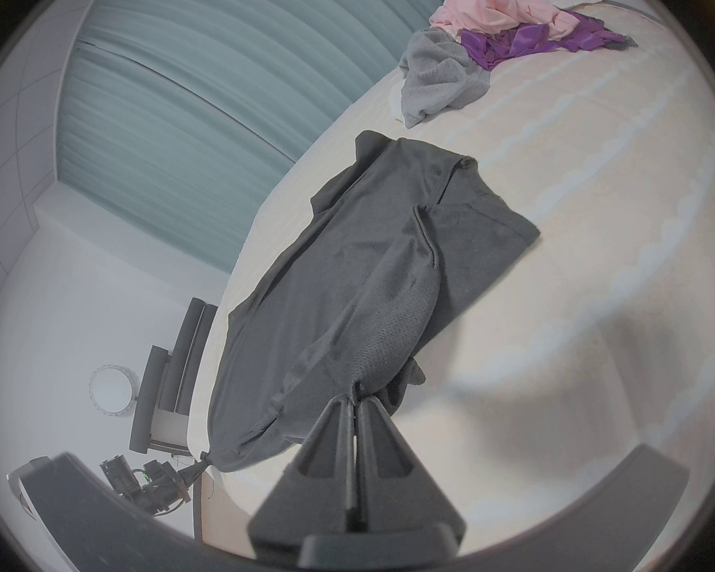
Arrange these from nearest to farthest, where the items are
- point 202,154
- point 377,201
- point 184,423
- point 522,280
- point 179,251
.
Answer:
point 522,280 < point 377,201 < point 202,154 < point 184,423 < point 179,251

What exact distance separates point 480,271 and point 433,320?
46mm

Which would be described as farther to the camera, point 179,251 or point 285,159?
point 179,251

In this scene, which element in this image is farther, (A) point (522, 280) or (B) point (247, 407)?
(B) point (247, 407)

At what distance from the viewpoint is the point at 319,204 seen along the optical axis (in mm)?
325

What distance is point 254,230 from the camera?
1.002 meters

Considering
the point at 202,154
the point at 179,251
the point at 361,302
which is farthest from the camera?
the point at 179,251

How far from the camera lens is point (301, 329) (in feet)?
0.813

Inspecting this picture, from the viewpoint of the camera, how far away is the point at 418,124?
0.915ft

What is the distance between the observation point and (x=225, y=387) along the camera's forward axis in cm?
35.8

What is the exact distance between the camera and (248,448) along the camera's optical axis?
0.216m

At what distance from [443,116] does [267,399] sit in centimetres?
46.1

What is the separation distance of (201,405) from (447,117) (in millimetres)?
892

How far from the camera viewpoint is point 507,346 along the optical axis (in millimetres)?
101

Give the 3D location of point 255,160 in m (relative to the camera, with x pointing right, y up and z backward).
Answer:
(-0.773, 0.962, -1.339)

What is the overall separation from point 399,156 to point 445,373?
0.261 meters

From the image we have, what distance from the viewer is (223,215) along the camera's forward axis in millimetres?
1718

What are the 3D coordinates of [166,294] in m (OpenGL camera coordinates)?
(-2.058, -0.084, -1.733)

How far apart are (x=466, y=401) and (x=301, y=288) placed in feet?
0.812

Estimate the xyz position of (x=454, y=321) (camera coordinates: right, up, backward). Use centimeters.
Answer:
(6.4, -2.3, -13.0)

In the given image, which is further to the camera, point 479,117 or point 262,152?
point 262,152

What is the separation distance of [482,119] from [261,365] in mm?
445

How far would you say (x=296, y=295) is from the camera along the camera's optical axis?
0.294 m
